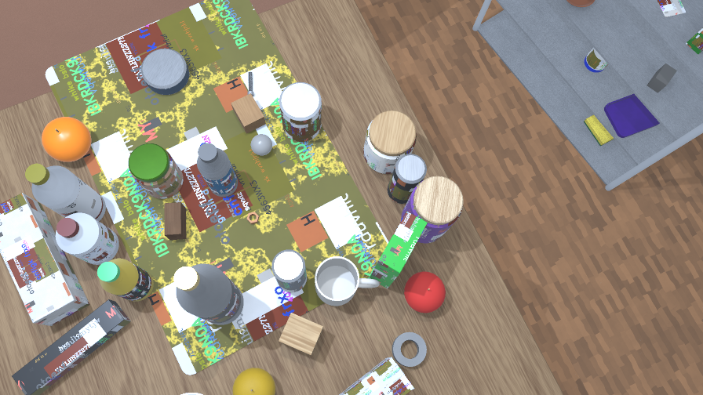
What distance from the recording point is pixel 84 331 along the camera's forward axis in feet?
3.30

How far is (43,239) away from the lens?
1011mm

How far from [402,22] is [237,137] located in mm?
1075

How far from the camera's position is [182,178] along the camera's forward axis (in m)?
1.11

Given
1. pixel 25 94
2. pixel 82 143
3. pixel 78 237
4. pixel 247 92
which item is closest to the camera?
pixel 78 237

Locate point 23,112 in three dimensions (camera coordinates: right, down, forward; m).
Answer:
(-0.620, -0.161, 1.147)

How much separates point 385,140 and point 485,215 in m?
0.90

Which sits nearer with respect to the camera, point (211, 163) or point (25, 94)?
point (211, 163)

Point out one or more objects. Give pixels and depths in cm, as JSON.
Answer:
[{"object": "block", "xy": [248, 113], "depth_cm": 112.8}, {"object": "can", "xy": [300, 111], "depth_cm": 105.3}, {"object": "box", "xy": [38, 262], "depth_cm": 100.0}]

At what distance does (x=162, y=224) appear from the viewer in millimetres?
1098

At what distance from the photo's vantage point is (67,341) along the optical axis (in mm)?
1001

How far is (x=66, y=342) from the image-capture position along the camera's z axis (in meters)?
1.00

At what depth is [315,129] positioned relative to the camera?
112.3 cm

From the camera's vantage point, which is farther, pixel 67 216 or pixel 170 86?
pixel 170 86

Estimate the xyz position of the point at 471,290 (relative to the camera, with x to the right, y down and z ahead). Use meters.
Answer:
(0.216, 0.168, 1.096)

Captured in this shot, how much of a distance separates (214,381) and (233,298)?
185mm

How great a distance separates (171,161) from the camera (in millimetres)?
1037

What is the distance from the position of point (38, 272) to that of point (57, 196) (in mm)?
148
